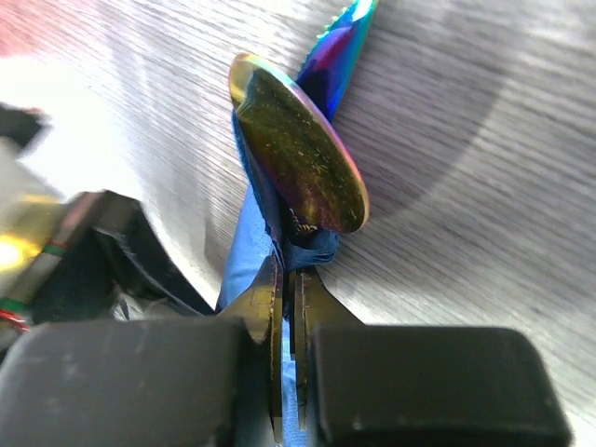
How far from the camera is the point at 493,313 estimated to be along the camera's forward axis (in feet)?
0.338

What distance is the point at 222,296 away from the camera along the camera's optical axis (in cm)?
19.3

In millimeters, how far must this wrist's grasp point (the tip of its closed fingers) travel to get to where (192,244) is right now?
95

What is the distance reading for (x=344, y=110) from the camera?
0.324 ft

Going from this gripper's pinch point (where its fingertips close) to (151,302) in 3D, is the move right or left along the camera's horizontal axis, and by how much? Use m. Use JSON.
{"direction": "left", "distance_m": 0.070}

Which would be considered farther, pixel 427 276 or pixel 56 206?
pixel 56 206

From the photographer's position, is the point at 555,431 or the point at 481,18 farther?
the point at 481,18

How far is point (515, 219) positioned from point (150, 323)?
0.082 meters

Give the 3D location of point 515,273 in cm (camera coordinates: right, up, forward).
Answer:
(5.5, -1.3, 9.2)

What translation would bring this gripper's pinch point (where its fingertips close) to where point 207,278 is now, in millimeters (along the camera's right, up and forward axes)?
(-57, -18, 87)

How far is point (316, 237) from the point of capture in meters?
0.119

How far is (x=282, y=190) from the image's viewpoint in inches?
4.23

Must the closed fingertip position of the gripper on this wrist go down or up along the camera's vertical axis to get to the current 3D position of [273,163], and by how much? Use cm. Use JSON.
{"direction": "up", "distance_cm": 3.5}

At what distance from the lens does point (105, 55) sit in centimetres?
16.6

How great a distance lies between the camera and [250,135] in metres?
0.098

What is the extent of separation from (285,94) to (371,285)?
0.075 meters

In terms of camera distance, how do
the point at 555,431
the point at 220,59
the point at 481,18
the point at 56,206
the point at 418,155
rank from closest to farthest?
the point at 555,431 → the point at 481,18 → the point at 418,155 → the point at 220,59 → the point at 56,206

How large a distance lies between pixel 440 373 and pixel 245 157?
8.2cm

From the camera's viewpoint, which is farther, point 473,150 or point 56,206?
point 56,206

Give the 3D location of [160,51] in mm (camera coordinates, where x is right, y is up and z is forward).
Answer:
(-53, 65, 137)

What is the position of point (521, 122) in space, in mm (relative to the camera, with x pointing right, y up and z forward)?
(45, 20, 73)

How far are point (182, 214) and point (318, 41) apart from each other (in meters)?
0.144

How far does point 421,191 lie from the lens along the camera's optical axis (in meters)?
0.097

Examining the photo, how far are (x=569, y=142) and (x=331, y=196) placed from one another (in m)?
0.054

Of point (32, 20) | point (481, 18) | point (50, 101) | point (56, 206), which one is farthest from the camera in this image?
point (50, 101)

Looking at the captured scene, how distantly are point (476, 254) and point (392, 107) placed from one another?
0.146ft

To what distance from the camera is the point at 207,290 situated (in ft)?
0.815
